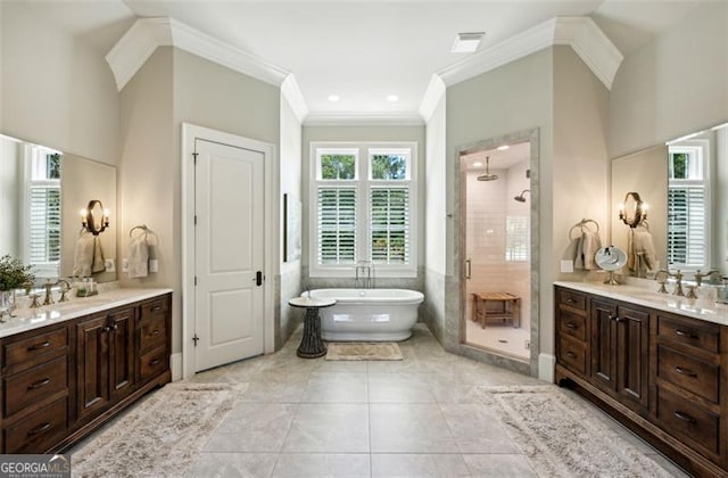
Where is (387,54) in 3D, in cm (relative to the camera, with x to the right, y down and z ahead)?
(26, -202, 365)

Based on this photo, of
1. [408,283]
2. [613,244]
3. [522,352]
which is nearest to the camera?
[613,244]

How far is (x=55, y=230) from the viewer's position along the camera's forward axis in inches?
106

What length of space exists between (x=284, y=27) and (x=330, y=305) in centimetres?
300

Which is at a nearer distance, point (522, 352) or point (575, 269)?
point (575, 269)

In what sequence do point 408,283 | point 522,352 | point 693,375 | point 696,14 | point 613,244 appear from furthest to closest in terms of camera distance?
point 408,283
point 522,352
point 613,244
point 696,14
point 693,375

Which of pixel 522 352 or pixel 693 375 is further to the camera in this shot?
pixel 522 352

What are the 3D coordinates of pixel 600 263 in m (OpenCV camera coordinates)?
(2.18, 0.23, 3.09)

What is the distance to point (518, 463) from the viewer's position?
210cm

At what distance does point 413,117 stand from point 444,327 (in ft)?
10.8

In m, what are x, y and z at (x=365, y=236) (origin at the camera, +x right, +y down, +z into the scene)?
(0.03, -0.05, 5.50)

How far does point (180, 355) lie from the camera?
3.31 metres

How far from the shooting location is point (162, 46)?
328cm

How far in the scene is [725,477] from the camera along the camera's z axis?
5.89ft

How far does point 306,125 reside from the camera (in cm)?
545

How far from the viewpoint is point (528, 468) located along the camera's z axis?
2.06 metres

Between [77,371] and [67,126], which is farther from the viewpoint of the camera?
[67,126]

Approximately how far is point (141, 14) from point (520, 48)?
363cm

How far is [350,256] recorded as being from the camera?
5500 mm

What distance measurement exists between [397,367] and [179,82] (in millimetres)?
3694

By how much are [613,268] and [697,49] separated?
1.81 meters

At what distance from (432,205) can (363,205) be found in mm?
1185

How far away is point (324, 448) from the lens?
2.26m
